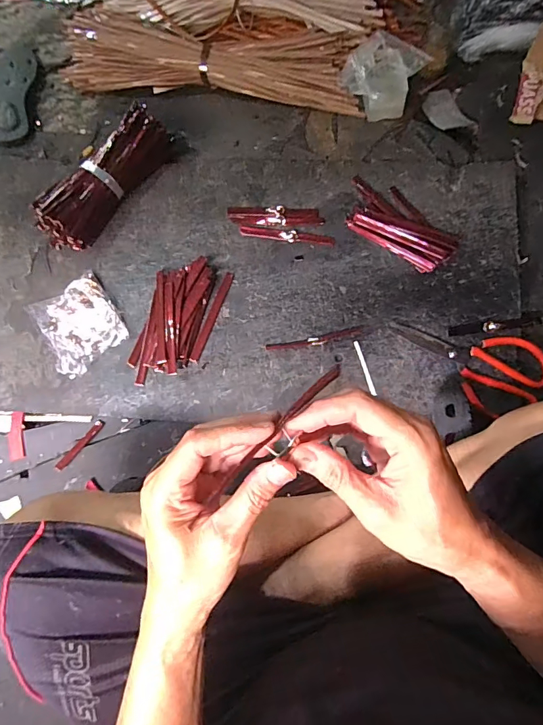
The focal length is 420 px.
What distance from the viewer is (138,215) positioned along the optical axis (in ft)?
2.246

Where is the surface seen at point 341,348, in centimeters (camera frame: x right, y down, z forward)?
(10.0, -2.0, 60.5)

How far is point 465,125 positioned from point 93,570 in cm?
82.9

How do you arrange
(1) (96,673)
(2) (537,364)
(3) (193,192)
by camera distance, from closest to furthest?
(1) (96,673) < (2) (537,364) < (3) (193,192)

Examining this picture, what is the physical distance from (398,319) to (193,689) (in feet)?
1.600

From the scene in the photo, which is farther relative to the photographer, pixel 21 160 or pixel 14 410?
pixel 21 160

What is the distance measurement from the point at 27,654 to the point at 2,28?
1079 millimetres

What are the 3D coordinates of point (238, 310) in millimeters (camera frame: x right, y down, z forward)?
(-49, -77, 633)

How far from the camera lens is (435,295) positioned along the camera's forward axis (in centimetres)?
60.7

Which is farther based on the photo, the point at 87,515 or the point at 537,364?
the point at 537,364

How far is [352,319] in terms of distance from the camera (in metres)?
0.613

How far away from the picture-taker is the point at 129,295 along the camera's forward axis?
0.649 m

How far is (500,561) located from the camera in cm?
26.2

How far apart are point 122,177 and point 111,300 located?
0.659 feet

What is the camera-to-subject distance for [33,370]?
2.084 feet

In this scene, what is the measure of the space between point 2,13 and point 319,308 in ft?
2.961

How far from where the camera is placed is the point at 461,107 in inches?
28.35

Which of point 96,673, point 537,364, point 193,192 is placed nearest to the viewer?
point 96,673

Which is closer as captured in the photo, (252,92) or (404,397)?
(404,397)

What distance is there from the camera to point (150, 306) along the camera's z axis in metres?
0.633

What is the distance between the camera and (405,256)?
61.9 centimetres

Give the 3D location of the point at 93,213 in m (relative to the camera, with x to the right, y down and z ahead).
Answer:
(-0.280, -0.233, 0.662)

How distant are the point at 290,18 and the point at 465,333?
24.17 inches
